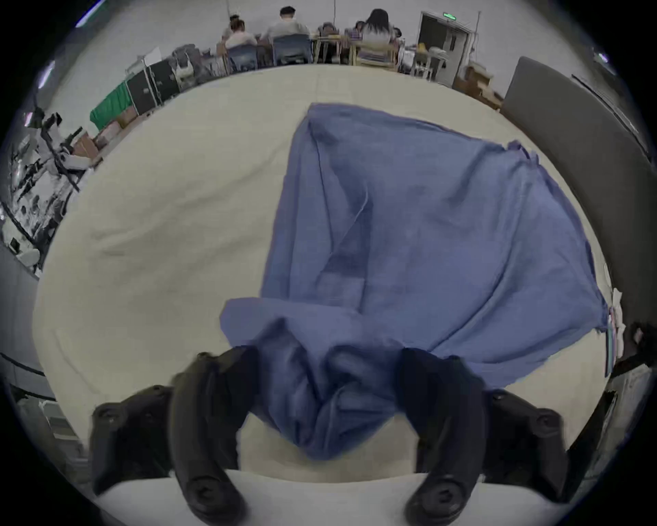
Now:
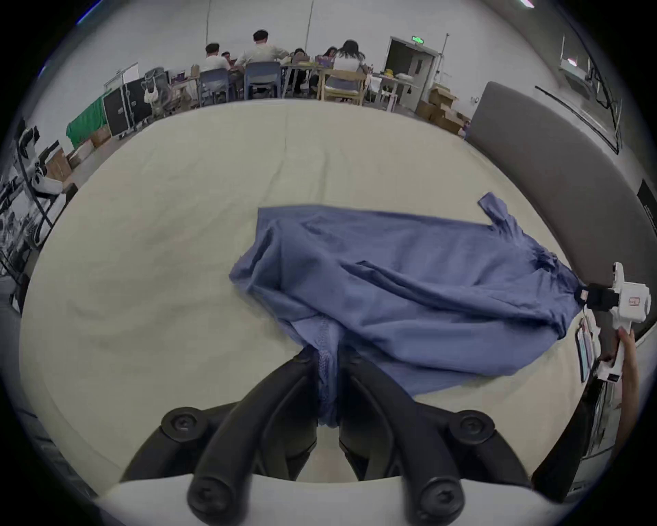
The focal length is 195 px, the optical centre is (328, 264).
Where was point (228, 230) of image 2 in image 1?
[260, 145]
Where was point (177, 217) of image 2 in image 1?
[207, 143]
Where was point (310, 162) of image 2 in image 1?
[345, 101]
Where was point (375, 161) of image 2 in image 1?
[411, 107]
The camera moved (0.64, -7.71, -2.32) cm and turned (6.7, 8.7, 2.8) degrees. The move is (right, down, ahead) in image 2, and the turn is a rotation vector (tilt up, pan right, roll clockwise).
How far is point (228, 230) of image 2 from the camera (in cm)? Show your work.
Match in image 1: (260, 145)
Lens distortion: too large to triangulate
Depth by eye ~ 23.0 cm
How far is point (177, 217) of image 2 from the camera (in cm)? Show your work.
Match in image 1: (207, 143)
Lens distortion: too large to triangulate
Depth by eye ~ 23.2 cm
